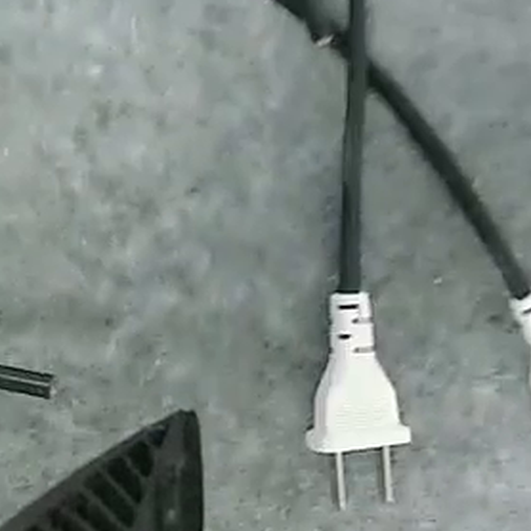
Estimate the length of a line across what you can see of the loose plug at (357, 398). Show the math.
True size ≈ 2.1 cm
Endpoints: (313, 412), (394, 388)
Apparent size = √((394 - 313)² + (412 - 388)²) = 84 px
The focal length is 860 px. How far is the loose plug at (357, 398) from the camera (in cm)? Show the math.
Depth = focal length × true size / apparent size = 860 × 2.1 / 84 = 21.5 cm
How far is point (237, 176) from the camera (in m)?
0.205
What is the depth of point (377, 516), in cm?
22.6
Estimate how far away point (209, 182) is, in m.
0.203
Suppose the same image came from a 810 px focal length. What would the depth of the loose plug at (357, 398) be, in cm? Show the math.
Depth = focal length × true size / apparent size = 810 × 2.1 / 84 = 20.2 cm
